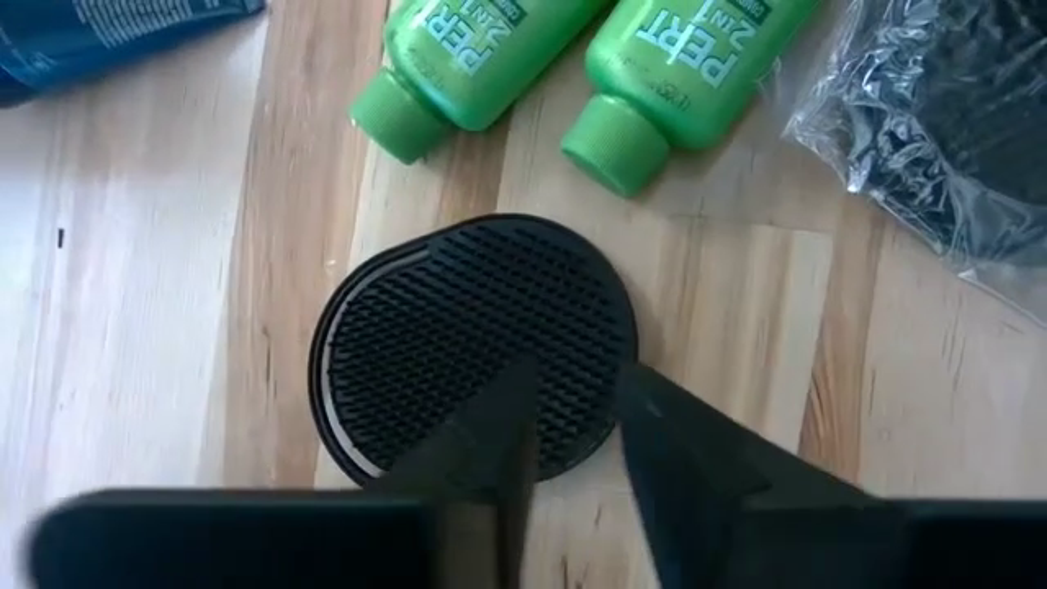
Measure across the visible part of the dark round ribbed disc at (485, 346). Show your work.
True size ≈ 9.8 cm
Edges: (310, 350), (636, 344)
Size in the image = √((636 - 310)² + (350 - 344)²) = 326 px
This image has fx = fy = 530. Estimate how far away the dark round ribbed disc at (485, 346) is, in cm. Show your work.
Depth = focal length · true size / size in the image = 530 · 9.8 / 326 = 15.9 cm
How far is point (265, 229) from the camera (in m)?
0.173
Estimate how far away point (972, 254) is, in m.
0.117
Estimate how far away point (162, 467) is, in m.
0.179
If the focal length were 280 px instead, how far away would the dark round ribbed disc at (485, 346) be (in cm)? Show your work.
Depth = focal length · true size / size in the image = 280 · 9.8 / 326 = 8.4 cm
